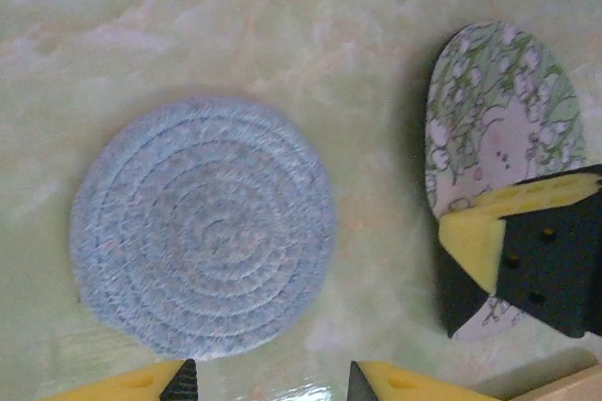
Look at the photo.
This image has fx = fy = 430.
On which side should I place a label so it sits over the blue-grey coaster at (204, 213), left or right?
left
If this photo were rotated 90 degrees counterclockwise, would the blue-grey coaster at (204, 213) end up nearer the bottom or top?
bottom
